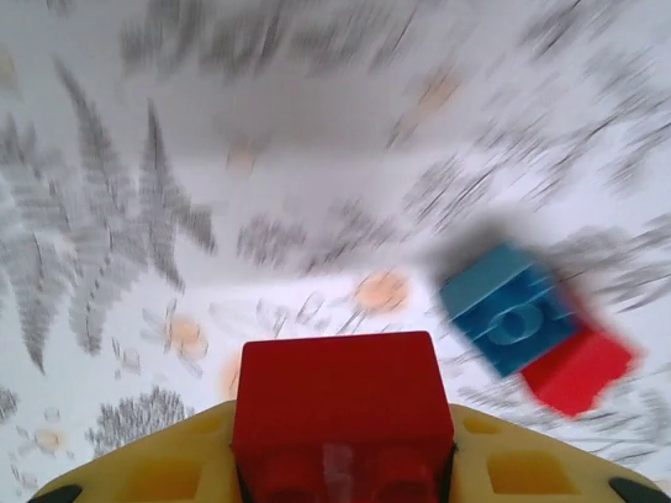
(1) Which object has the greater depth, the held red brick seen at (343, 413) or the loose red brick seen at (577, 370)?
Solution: Farther: the loose red brick
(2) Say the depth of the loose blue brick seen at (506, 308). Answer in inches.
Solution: Close to 5.8 inches.
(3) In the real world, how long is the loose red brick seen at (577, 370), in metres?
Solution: It's about 0.031 metres long.
